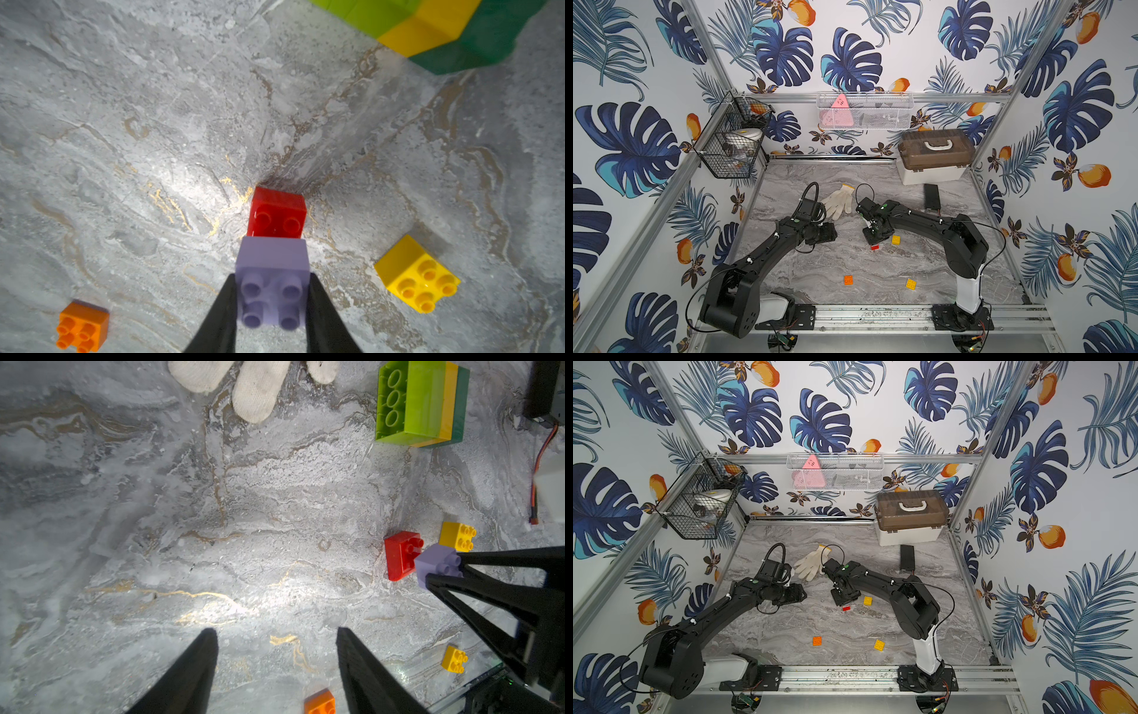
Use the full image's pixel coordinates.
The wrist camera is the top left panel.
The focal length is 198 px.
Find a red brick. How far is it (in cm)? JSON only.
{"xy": [277, 210], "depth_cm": 10.6}
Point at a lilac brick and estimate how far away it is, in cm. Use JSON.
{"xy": [272, 268], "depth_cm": 8.0}
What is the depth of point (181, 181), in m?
0.127
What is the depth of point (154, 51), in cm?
10.6
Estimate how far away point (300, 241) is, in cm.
9.7
